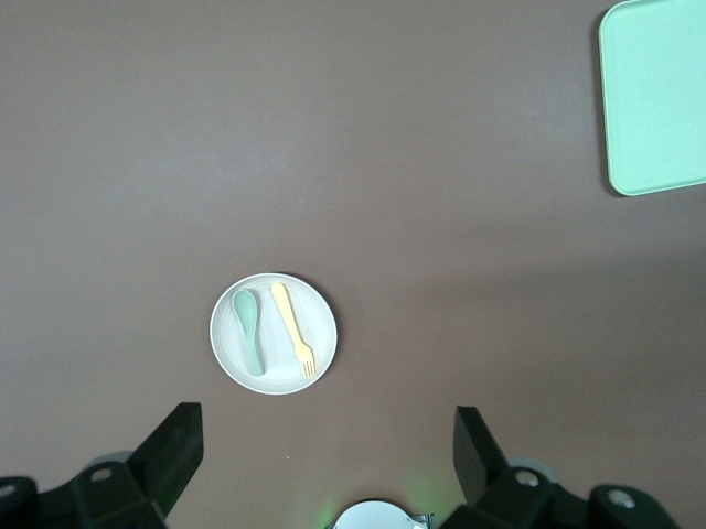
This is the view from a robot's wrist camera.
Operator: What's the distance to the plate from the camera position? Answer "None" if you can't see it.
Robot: The distance from the camera to the plate is 68.5 centimetres.
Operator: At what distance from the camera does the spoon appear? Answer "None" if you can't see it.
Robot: The range from the camera to the spoon is 67.5 centimetres.
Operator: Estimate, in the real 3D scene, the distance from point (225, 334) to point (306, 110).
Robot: The straight-line distance between point (225, 334) and point (306, 110) is 36.8 centimetres.
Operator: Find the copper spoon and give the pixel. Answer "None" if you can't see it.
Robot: None
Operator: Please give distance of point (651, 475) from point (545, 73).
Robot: Between point (651, 475) and point (545, 73), the distance is 67.9 centimetres.
